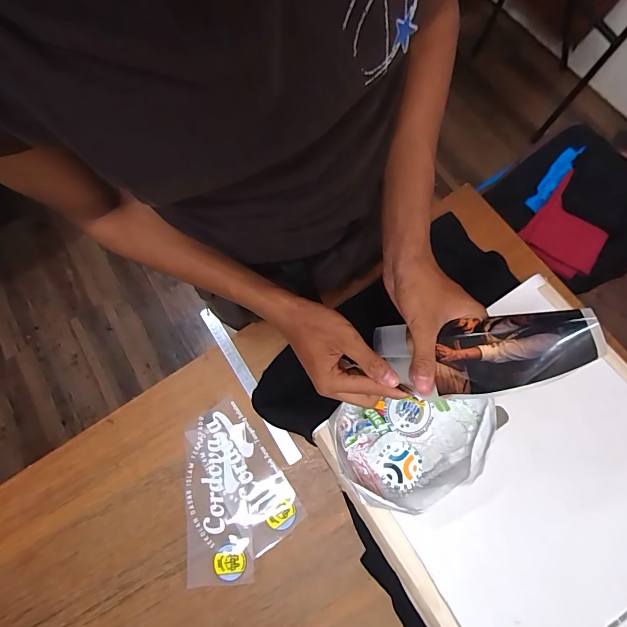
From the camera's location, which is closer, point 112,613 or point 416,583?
point 416,583

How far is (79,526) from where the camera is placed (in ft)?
2.114

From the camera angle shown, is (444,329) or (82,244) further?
(82,244)

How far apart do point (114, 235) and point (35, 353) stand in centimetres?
158.4

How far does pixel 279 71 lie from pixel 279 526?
643mm

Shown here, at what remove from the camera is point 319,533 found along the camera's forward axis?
2.033 ft

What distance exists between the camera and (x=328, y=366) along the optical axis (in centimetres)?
36.1

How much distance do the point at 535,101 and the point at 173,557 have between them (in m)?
2.158

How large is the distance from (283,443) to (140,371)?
1.081m

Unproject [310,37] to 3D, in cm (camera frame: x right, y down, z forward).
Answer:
(-0.2, -16.1, 21.7)

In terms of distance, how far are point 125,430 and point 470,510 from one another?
1.914 feet

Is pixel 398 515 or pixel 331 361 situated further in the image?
pixel 398 515

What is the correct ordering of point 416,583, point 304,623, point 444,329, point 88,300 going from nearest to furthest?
point 444,329, point 416,583, point 304,623, point 88,300

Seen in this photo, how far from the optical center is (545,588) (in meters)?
0.432

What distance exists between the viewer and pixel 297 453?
2.142 feet

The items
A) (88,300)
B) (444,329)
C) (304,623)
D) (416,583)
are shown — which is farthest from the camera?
(88,300)

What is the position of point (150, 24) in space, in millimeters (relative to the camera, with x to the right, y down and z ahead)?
(-83, -146, 188)

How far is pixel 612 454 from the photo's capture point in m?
0.465

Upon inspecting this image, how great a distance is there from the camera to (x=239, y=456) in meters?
0.659

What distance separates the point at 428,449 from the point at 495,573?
0.518ft

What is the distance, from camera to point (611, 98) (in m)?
1.657

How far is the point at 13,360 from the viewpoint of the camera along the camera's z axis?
162.1 centimetres

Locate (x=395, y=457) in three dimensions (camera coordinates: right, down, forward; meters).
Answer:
(0.102, 0.181, 0.468)
